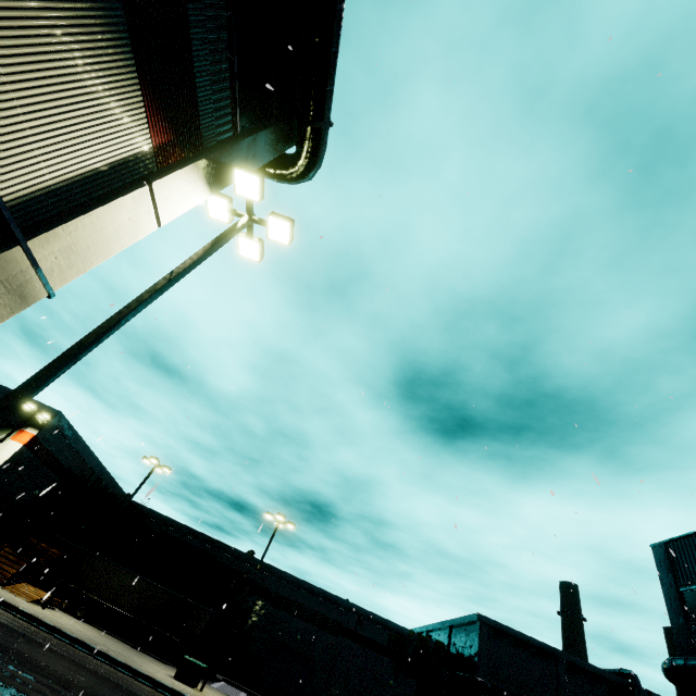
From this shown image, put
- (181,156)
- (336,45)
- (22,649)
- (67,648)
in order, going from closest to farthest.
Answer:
(181,156)
(336,45)
(22,649)
(67,648)

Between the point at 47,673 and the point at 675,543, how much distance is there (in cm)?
3019

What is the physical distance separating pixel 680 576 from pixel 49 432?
46.3 metres

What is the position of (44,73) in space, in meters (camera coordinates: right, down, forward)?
(-4.00, -3.62, 4.58)

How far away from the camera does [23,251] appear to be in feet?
16.2

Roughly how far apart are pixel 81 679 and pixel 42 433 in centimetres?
2441

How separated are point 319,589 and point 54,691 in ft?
131

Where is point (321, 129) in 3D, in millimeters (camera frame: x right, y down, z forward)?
(-816, -6682, 10664)

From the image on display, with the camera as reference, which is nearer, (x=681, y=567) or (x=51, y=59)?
(x=51, y=59)

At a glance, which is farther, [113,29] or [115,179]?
[115,179]

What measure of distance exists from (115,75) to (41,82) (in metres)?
1.23

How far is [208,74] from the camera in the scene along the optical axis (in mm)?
7242

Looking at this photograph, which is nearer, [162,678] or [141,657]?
[162,678]

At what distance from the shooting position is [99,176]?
19.1 ft

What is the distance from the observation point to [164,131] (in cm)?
673

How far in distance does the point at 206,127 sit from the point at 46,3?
11.5 feet

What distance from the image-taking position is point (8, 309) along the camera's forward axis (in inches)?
198

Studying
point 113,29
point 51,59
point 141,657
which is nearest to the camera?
point 51,59

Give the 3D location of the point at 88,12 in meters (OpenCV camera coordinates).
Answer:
(-3.58, -4.63, 4.80)

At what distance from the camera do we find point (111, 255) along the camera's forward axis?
6.37 m

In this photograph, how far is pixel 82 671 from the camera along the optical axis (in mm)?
13164

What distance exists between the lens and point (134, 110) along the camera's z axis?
19.6 ft

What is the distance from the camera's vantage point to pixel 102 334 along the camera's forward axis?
5.85 metres
